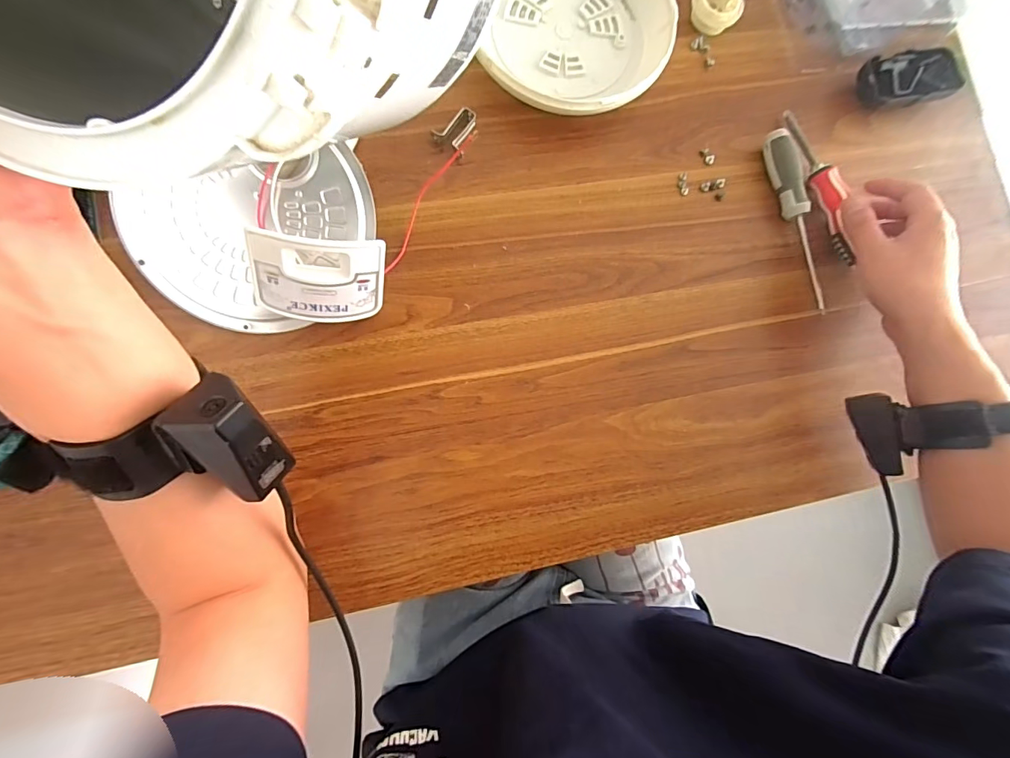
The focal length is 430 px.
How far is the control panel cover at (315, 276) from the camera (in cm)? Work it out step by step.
Edges: (249, 270), (384, 283)
Actual size parallel to the image plane ≈ 10.8 cm
Apparent size = √((384 − 249)² + (283 − 270)²) = 136 px
Distance from the camera = focal length × actual size / apparent size = 430 × 10.8 / 136 = 34.1 cm
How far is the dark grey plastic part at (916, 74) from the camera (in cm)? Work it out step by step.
Edges: (855, 90), (962, 70)
Actual size parallel to the image plane ≈ 12.2 cm
Apparent size = √((962 − 855)² + (90 − 70)²) = 109 px
Distance from the camera = focal length × actual size / apparent size = 430 × 12.2 / 109 = 48.1 cm
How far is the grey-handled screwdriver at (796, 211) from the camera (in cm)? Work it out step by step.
Edges: (768, 133), (825, 309)
Actual size parallel to the image plane ≈ 18.9 cm
Apparent size = √((825 − 768)² + (309 − 133)²) = 185 px
Distance from the camera = focal length × actual size / apparent size = 430 × 18.9 / 185 = 43.9 cm
